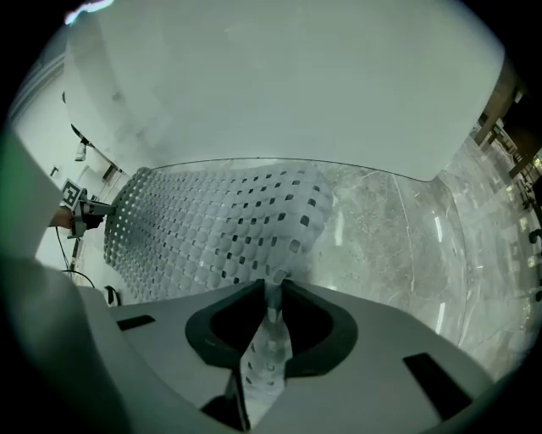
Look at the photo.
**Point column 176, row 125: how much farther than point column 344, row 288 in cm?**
7.6

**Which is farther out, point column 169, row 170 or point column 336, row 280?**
point column 169, row 170

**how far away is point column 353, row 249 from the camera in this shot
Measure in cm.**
15.3

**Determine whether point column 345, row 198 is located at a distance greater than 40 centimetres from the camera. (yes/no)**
no

